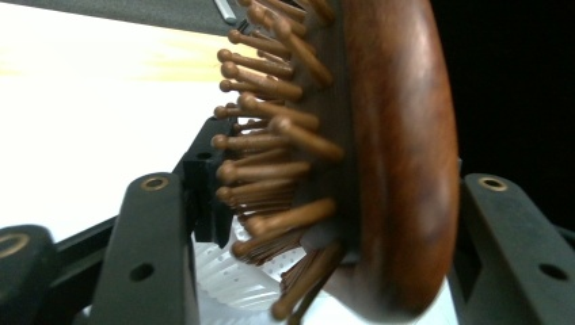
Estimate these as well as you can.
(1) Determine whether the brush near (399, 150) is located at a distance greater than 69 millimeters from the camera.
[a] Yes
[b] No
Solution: b
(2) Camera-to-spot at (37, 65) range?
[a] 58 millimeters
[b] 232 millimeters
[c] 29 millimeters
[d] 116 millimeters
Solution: b
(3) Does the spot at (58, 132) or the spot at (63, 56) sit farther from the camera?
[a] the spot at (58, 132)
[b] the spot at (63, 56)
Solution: b
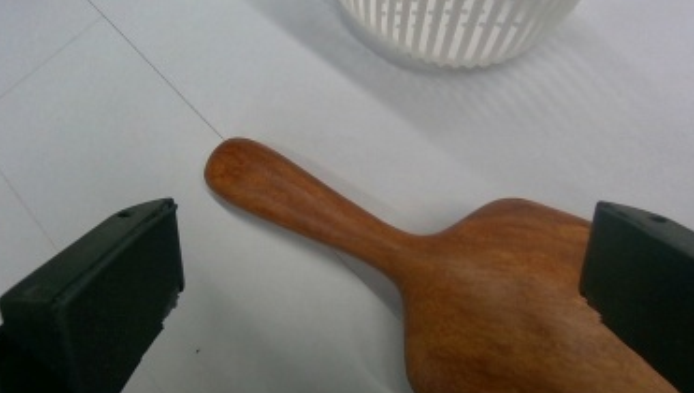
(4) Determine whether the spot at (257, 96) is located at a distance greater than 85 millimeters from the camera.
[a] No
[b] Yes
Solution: b
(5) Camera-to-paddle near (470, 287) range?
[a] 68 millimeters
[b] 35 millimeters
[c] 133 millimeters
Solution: c
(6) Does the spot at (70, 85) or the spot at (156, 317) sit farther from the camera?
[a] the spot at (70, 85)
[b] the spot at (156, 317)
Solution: a
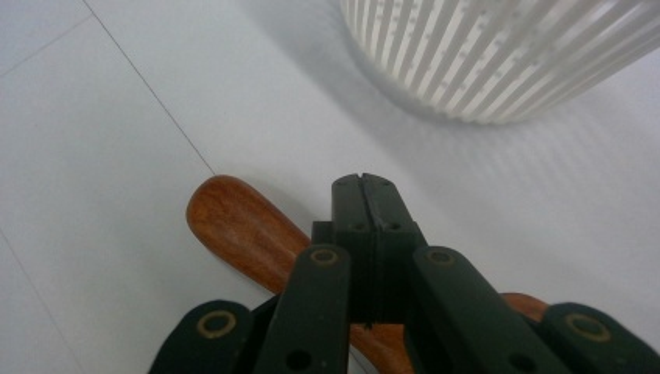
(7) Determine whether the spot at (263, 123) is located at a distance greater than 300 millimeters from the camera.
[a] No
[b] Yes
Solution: a
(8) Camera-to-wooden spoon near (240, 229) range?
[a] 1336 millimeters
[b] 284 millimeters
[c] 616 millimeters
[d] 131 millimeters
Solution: d
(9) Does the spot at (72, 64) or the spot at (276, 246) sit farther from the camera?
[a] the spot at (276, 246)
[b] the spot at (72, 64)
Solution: b
